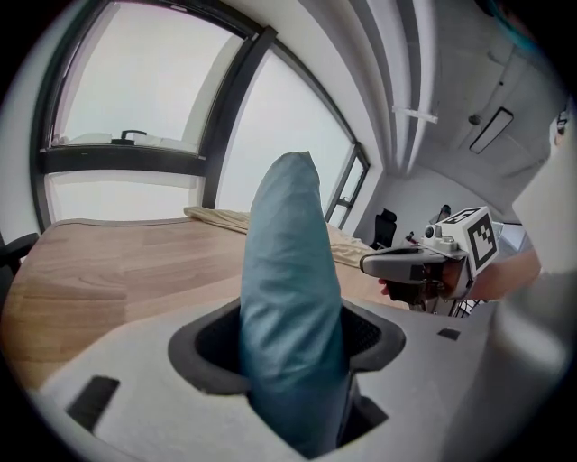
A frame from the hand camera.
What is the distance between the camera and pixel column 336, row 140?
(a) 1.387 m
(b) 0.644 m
(a)
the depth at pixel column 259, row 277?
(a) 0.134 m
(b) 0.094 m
(b)
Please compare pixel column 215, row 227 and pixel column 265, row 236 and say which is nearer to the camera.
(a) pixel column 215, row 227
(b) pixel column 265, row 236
(b)
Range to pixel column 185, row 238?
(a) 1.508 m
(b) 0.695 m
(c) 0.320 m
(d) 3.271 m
(c)
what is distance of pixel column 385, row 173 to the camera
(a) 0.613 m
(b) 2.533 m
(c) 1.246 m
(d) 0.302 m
(b)
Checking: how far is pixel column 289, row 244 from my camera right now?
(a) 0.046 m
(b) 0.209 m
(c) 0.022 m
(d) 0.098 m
(d)
